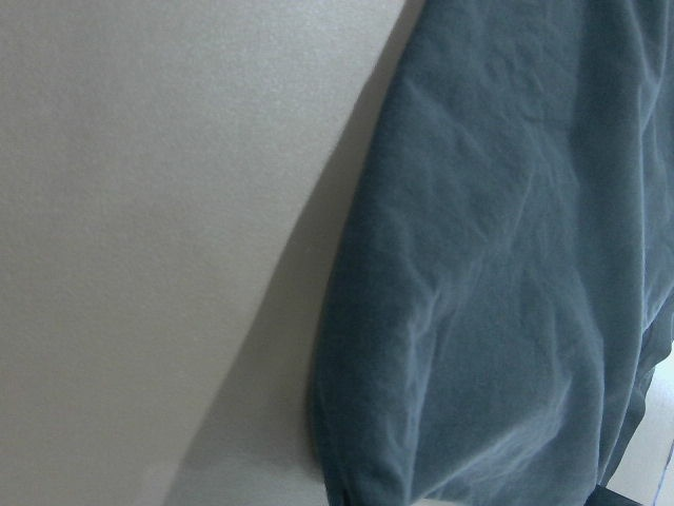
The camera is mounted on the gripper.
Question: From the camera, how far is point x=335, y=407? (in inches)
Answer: 5.9 in.

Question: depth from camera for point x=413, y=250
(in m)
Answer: 0.162 m.

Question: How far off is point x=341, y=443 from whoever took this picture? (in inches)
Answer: 5.9 in.

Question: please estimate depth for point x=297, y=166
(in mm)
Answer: 141 mm.

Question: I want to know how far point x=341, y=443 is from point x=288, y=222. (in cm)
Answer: 6.9 cm.

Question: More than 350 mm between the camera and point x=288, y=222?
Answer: No.

